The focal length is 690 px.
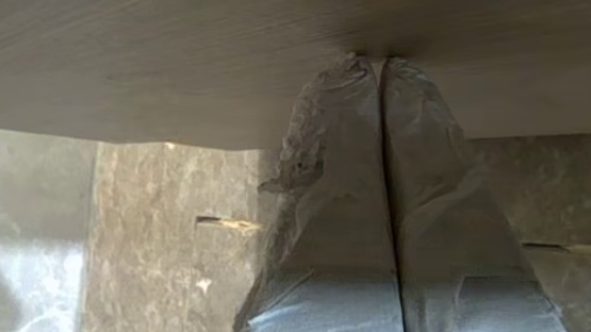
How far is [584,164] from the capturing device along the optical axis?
243 millimetres

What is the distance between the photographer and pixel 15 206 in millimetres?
462

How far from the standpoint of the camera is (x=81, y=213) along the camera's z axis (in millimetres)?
489

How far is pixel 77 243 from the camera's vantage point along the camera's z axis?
486 mm

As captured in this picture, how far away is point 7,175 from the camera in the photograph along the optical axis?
0.46m

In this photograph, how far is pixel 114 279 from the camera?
461 mm

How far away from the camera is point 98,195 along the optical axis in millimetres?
485

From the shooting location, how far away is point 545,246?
25.1 cm

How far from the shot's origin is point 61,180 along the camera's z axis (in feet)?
1.58
